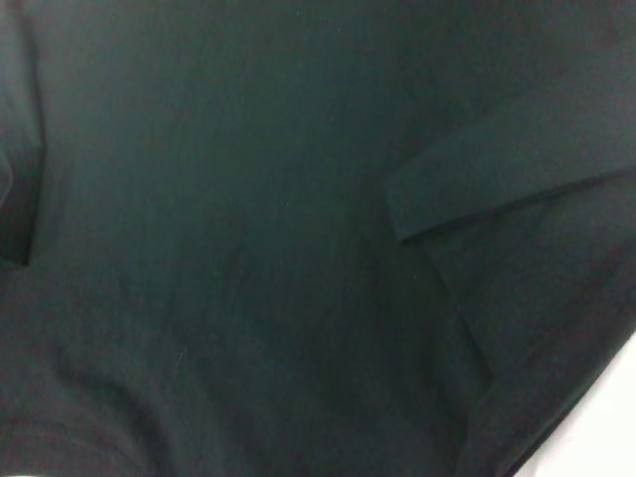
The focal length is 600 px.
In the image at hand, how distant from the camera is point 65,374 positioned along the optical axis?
1.062 feet

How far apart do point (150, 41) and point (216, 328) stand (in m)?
0.181

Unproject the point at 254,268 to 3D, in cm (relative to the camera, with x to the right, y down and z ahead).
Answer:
(-3.2, 1.3, 27.9)

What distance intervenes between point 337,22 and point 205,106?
84 mm

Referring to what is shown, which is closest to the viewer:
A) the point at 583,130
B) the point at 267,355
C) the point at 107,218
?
the point at 583,130

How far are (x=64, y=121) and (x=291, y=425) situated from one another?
0.249 metres

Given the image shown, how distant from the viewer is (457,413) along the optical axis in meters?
0.225

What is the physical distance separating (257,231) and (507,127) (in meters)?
0.120

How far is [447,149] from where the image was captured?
0.792 feet

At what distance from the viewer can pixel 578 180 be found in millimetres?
212

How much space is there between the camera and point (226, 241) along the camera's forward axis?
0.958 feet

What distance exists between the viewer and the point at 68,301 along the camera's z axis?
34.0 centimetres

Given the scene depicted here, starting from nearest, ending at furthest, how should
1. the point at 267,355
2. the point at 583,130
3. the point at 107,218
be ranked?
the point at 583,130 → the point at 267,355 → the point at 107,218

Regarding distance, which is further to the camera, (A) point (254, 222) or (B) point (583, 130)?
(A) point (254, 222)

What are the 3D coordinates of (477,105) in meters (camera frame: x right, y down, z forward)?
(0.060, -0.053, 0.238)

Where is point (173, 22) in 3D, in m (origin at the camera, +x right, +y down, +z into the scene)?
(-0.086, -0.125, 0.348)

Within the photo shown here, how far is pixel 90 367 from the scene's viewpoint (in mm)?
316

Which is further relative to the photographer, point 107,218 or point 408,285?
point 107,218

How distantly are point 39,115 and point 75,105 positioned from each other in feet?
0.113

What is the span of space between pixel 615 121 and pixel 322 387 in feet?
0.490

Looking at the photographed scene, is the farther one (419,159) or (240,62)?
(240,62)

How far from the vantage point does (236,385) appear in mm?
271

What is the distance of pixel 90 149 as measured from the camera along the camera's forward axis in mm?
362
